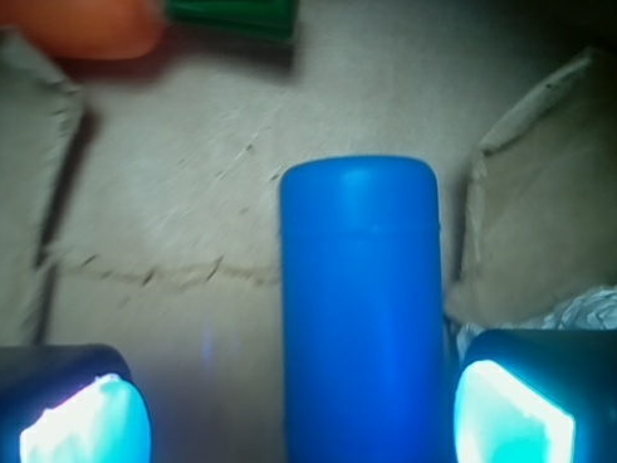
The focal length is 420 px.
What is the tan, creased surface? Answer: It looks like cardboard.
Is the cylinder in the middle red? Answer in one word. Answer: Blue
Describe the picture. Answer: A smooth blue cylinder lies on creased cardboard between two dark gripper fingers with bright glowing tips, with a blurry orange and green object at the top left.
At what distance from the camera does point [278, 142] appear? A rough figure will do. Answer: 11 centimeters.
